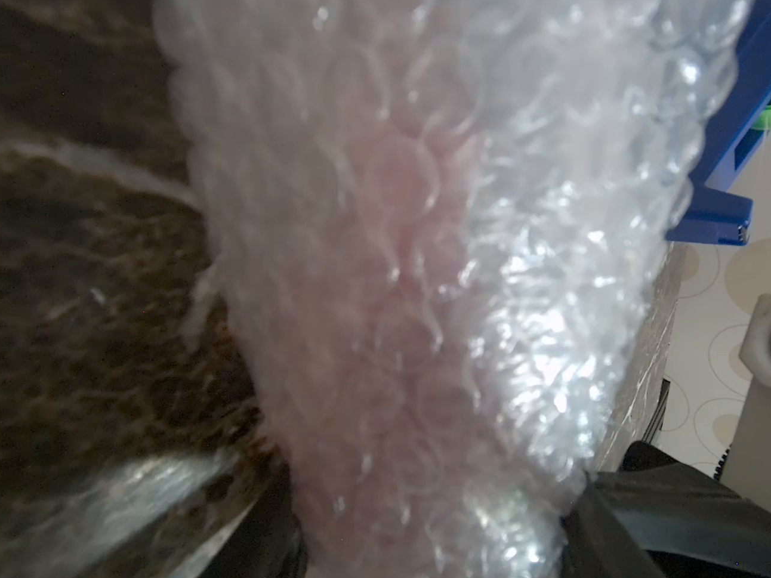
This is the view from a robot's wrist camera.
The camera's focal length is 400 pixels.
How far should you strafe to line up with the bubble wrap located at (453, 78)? 0.3 centimeters right, roughly.
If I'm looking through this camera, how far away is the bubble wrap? Its depth is about 4.8 centimeters.
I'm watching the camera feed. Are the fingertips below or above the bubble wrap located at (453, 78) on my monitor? The fingertips appear below the bubble wrap located at (453, 78) in the camera image.
